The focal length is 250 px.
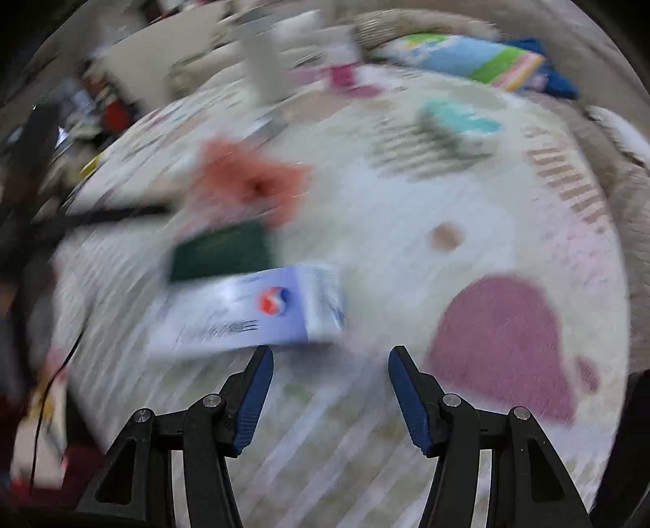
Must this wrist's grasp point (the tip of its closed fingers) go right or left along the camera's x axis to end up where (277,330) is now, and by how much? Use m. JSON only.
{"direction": "left", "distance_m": 0.025}

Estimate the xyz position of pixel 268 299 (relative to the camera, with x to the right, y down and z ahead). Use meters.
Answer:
(-0.029, 0.006, 0.124)

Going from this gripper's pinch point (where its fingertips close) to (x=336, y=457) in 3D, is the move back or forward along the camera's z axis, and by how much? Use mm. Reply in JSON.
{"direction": "back", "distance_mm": 25}

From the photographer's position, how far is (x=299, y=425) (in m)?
0.11

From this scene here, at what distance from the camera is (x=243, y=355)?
0.446 feet

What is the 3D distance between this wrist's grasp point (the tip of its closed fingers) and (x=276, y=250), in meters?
0.08

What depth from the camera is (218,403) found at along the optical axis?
7.3 centimetres

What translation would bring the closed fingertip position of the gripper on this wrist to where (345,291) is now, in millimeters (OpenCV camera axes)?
(10, -35, 14)

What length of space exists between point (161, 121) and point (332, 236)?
0.66 m

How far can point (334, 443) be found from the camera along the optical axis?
0.353ft

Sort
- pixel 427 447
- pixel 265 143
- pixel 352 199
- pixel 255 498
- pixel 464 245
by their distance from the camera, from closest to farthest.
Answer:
pixel 427 447 < pixel 255 498 < pixel 464 245 < pixel 352 199 < pixel 265 143

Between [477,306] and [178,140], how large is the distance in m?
0.47

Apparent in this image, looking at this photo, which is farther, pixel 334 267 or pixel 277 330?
pixel 334 267

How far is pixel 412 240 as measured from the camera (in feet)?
0.49

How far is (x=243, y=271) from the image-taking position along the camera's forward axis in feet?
0.49

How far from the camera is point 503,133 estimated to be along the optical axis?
19.1cm

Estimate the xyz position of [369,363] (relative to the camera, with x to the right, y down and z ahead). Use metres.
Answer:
(0.022, 0.038, 0.123)

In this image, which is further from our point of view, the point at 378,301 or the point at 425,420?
the point at 378,301

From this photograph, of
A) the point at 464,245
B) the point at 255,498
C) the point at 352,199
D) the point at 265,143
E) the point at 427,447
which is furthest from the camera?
the point at 265,143

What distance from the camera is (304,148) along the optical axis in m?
0.21

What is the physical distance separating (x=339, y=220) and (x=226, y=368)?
0.12m

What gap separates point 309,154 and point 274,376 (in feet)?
0.63

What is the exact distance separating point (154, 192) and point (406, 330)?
324mm

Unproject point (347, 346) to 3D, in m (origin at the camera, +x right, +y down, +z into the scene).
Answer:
(0.011, 0.030, 0.129)

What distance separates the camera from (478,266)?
0.13 meters

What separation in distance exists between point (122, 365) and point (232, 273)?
0.426 ft

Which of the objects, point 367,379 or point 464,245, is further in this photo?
point 464,245
